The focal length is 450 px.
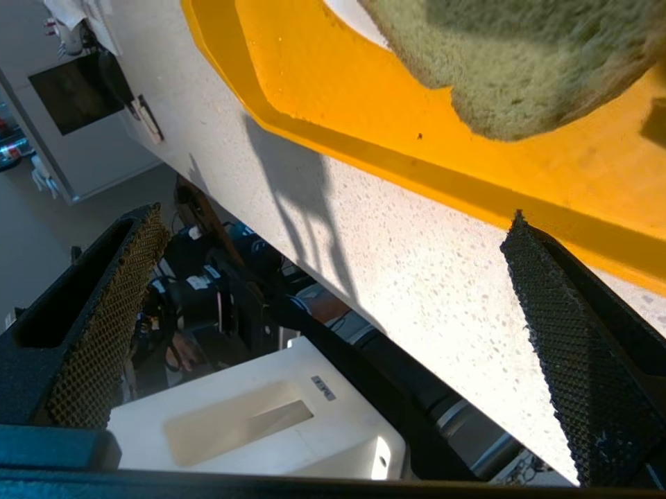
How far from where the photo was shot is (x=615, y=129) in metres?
0.149

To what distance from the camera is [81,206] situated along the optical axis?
2042 millimetres

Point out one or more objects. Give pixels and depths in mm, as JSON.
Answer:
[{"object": "bread", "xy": [526, 62], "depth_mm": 118}]

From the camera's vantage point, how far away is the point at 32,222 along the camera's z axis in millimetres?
1983

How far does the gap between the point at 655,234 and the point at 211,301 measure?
63.5 cm

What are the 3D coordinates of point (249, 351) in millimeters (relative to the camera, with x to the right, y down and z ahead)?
(-129, 157, 682)

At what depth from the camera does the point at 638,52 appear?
0.330 ft

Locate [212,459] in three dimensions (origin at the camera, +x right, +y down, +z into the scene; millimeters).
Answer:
(-106, 185, 384)

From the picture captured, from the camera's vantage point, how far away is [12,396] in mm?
67

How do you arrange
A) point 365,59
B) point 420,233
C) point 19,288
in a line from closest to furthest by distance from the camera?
1. point 365,59
2. point 420,233
3. point 19,288

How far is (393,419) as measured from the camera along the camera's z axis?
44.7cm

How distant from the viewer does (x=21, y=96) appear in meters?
1.688

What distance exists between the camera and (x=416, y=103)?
0.697 feet

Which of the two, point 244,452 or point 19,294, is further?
point 19,294

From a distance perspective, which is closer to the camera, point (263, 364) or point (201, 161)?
point (263, 364)

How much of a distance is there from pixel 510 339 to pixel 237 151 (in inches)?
13.47

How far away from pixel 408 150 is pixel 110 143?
79.01 inches

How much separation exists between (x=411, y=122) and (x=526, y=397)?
16.7 centimetres
